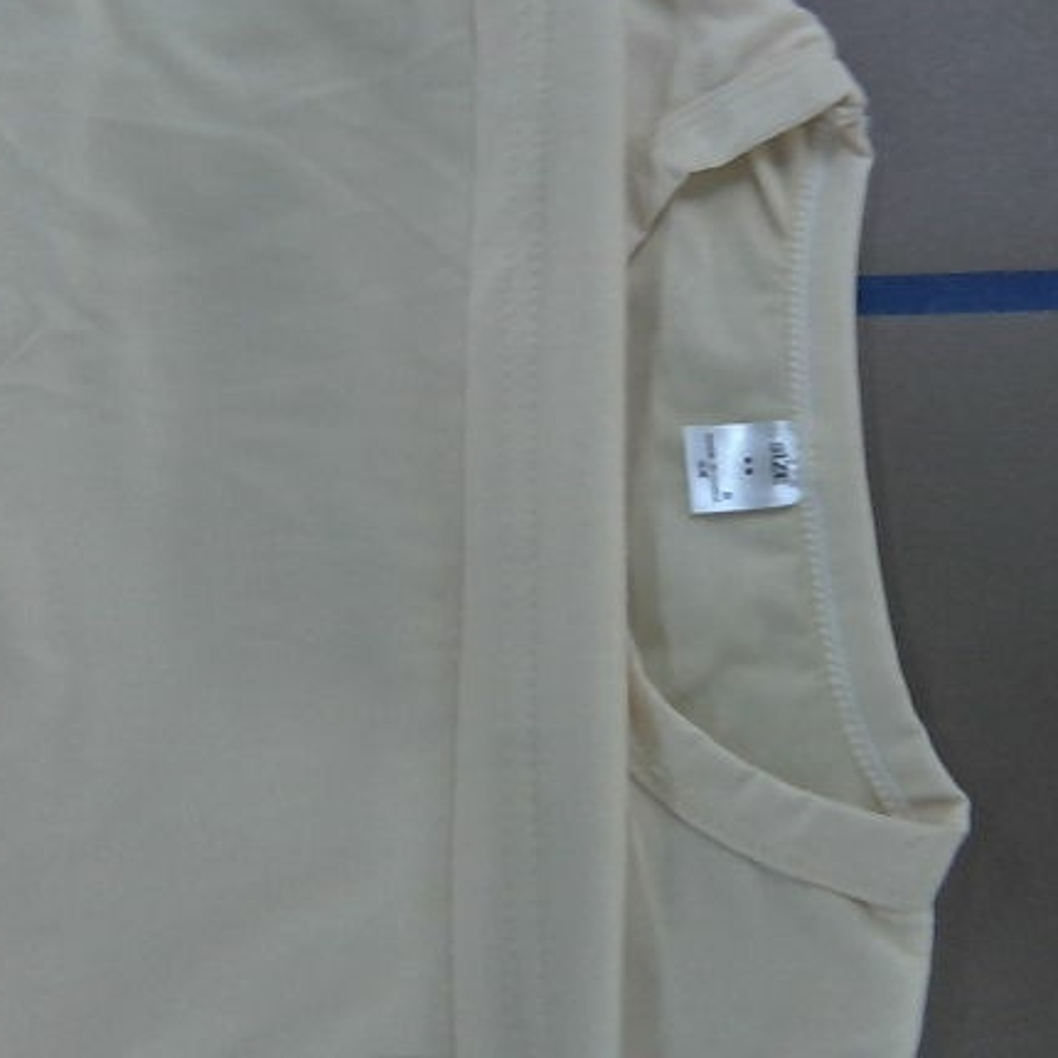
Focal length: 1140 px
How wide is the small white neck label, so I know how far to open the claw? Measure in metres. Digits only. 0.026
